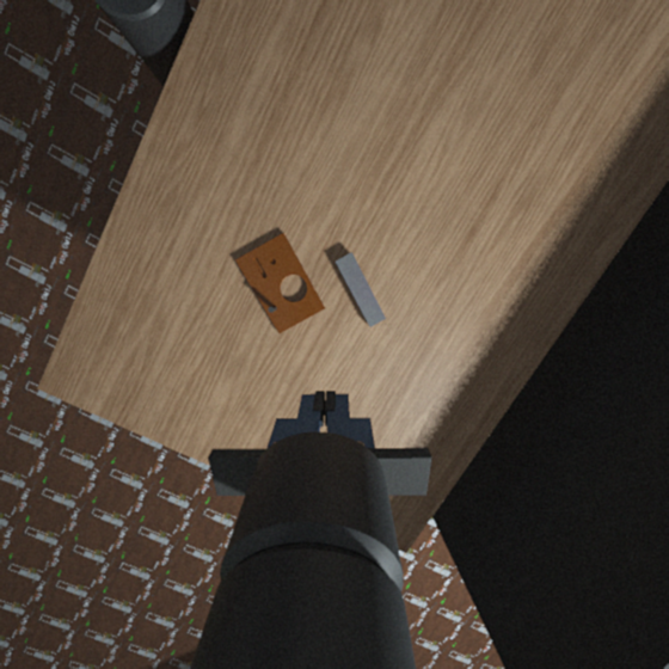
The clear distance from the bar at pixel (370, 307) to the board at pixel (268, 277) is 40 mm.
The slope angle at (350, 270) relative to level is 1°.
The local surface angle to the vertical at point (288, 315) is 90°.
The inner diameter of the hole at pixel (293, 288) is 36 mm.
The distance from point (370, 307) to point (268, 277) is 139 mm.
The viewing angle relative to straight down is 11°.
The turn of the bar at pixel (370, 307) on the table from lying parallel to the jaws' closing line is 62°.
